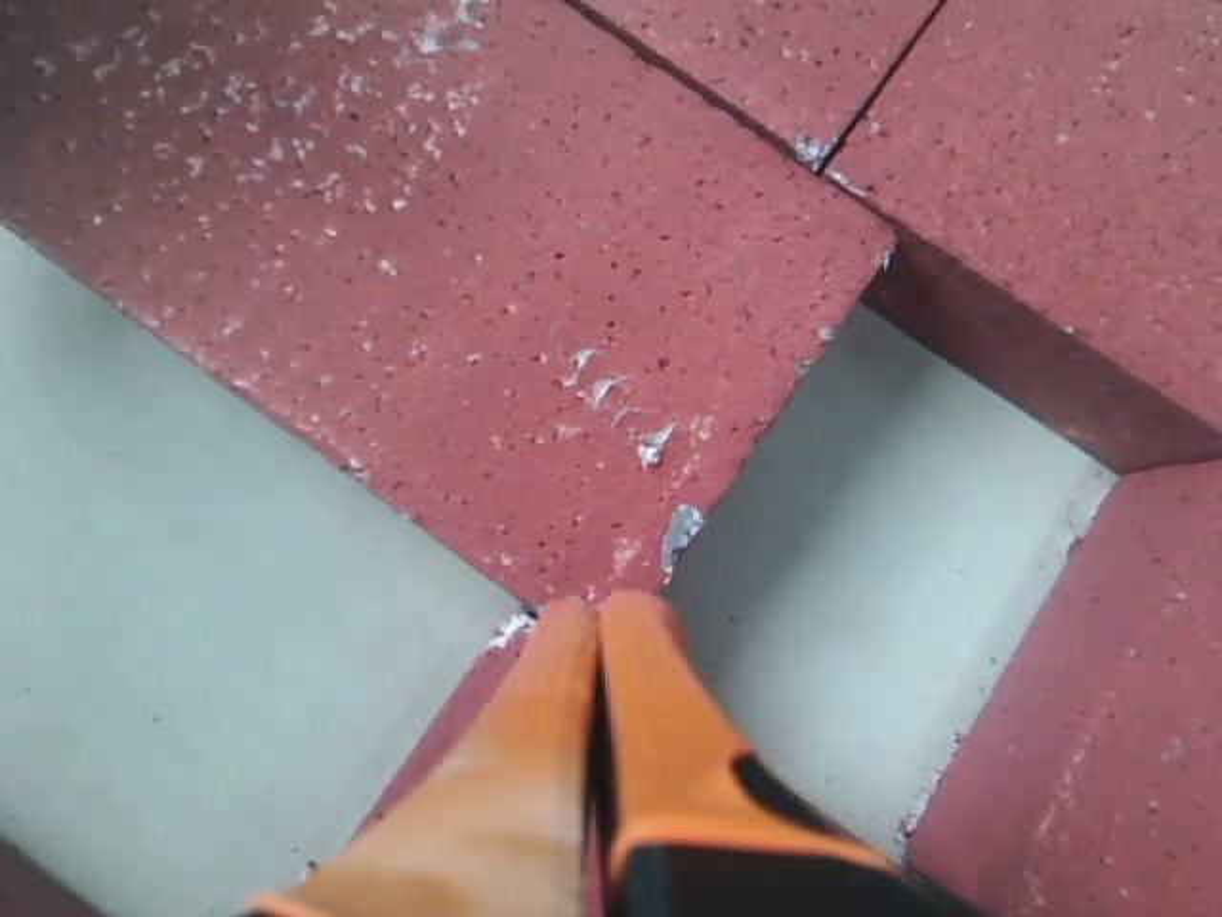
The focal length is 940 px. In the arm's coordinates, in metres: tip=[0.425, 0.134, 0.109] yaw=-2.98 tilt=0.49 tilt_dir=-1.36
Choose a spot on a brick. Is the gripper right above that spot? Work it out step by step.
Brick: pixel (350, 201)
Spot straight below the gripper: (607, 619)
Error right in the picture: about -0.061 m
Error up in the picture: about 0.093 m
Picture right, in the arm's axes = (cos(yaw), sin(yaw)) = (cos(-2.98), sin(-2.98)) = (-0.987, -0.161)
Picture up, in the arm's axes = (-sin(yaw), cos(yaw)) = (0.161, -0.987)
Move = error right * picture right + error up * picture up = -0.061 * (-0.987, -0.161) + 0.093 * (0.161, -0.987) = (0.075, -0.082) m
Target = tip + move = (0.425, 0.134) + (0.075, -0.082) = (0.500, 0.052) m
Distance to move = sqrt(0.075^2 + (-0.082)^2) = 0.111 m
Lined up (within 0.02 m)? 0.111 >= 0.02, so no
